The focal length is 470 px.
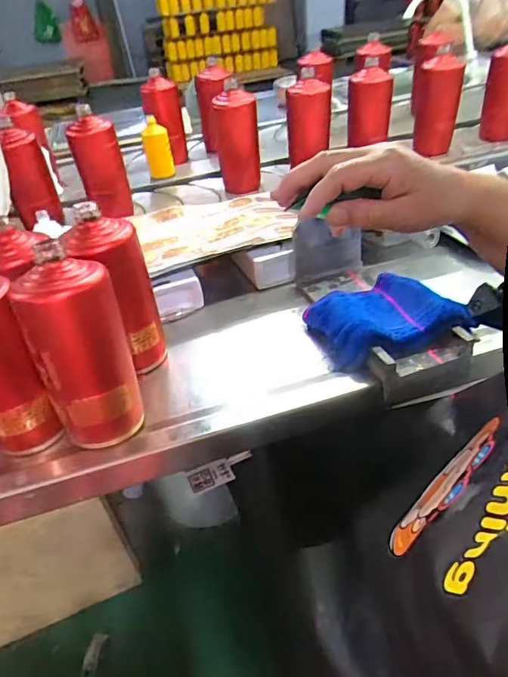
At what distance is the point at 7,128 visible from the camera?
767mm

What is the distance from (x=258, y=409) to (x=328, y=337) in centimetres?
12.0

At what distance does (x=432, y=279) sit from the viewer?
672 millimetres

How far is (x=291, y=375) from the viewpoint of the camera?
20.62 inches

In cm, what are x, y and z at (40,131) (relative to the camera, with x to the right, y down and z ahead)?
(-47.8, -46.4, 104.8)

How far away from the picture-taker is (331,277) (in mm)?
672

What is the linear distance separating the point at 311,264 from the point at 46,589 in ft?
2.718

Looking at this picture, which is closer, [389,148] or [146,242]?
[389,148]

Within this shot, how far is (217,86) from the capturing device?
112.1cm

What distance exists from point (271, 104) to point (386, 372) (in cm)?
124.9

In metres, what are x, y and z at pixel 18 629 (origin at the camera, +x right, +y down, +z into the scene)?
(-0.476, 0.588, 0.947)

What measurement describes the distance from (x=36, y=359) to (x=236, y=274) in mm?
393

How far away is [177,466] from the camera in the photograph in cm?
47.5

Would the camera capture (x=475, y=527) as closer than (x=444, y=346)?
Yes

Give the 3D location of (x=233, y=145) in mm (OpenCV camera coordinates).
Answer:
(-61, -567, 1375)

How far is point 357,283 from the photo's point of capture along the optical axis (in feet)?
2.140

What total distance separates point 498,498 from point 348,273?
45.3 cm

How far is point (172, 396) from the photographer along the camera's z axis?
0.520 m

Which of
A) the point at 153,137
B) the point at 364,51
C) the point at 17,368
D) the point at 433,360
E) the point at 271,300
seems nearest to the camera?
the point at 17,368

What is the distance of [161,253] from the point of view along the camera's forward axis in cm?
69.7

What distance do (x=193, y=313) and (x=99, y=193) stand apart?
1.310ft

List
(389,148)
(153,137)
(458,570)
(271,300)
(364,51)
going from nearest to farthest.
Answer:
(458,570), (389,148), (271,300), (153,137), (364,51)

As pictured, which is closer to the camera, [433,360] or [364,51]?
[433,360]
